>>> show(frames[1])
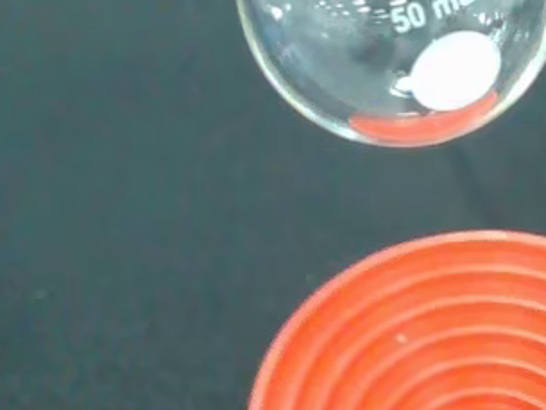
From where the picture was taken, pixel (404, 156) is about 35.0 cm away.
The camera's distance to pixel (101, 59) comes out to 40.9 cm.
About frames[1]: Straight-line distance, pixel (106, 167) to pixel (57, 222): 2.7 cm.
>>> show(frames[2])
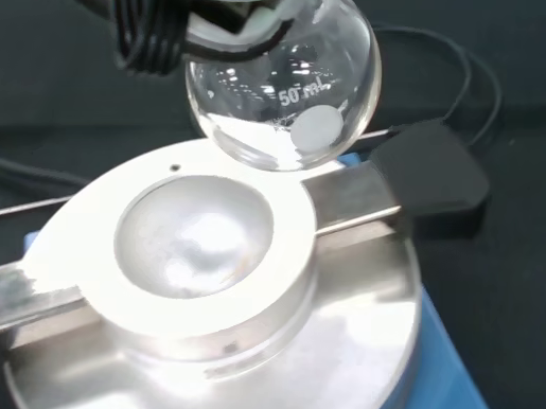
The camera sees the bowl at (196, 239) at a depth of 21.2 cm.
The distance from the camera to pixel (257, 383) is 19.6 cm.
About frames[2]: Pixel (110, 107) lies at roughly 41.7 cm from the camera.
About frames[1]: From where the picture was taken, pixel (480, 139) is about 35.0 cm away.
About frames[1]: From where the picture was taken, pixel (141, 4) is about 43.1 cm away.
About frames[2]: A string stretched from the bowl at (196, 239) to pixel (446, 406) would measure 10.2 cm.
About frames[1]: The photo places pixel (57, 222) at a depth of 35.2 cm.
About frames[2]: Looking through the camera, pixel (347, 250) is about 21.6 cm away.
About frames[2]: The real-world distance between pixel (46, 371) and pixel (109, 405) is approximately 2.4 cm.
